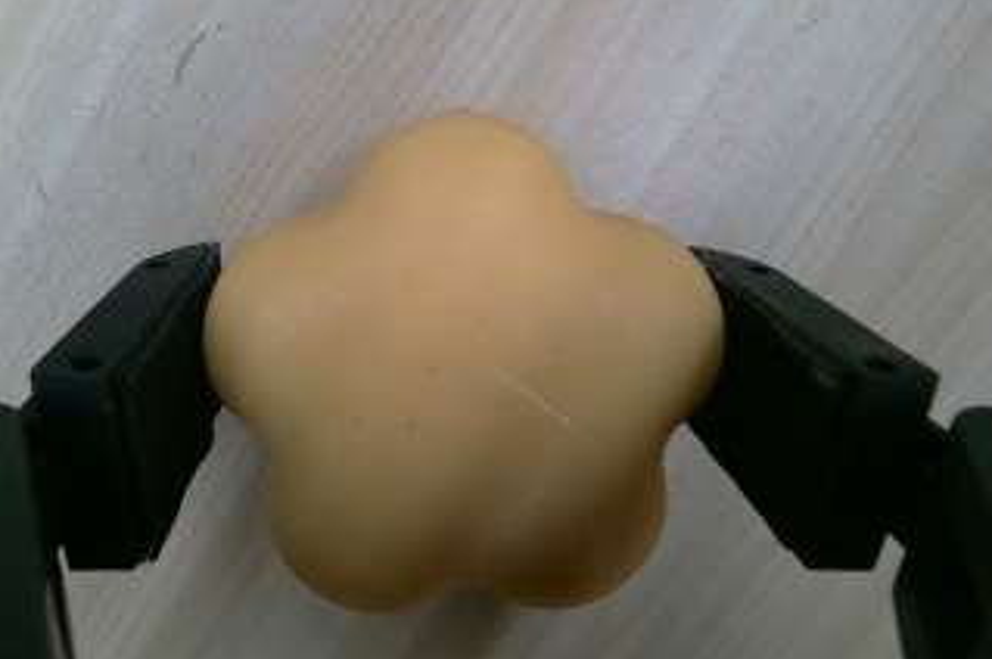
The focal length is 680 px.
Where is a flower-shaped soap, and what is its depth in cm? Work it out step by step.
Pixel: (464, 327)
Endpoints: (275, 535), (667, 235)
Size in the image = √((667 − 275)² + (535 − 235)²) = 494 px
Actual size ≈ 5.5 cm
Depth = focal length × actual size ÷ size in the image = 680 × 5.5 ÷ 494 = 7.6 cm
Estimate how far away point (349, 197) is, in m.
0.074
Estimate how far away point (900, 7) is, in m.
0.107
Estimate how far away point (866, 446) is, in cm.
6.9
